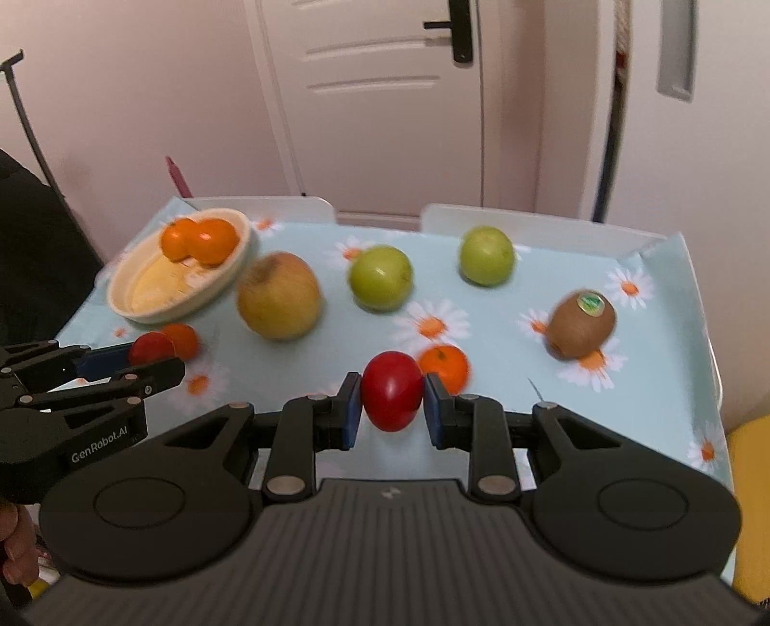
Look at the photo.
Question: If a sonar at the camera pinged, whose echo would come back last, the kiwi or the small red tomato at (391, 381)?
Answer: the kiwi

Question: From the viewpoint of someone looking back toward the camera, is the small red tomato at (391, 381) right of the kiwi?
Answer: yes

Question: First claim: the round green fruit at (380, 272) is closer to the camera than the small red tomato at (391, 381). Second claim: the small red tomato at (391, 381) is closer to the camera than the round green fruit at (380, 272). Which should be accepted, the first claim or the second claim?
Answer: the second claim

Question: After spinning the image a full circle, would the cream plate at (150, 290) lie right or left of centre?
Answer: left

Question: The arm nudges the small red tomato at (391, 381) directly toward the kiwi. In which image direction does the small red tomato at (391, 381) move, left or right?
Answer: right

Question: For the cream plate at (150, 290) to come early in a sideways sweep across the picture, which side should the sweep start on, right or left?
Answer: left

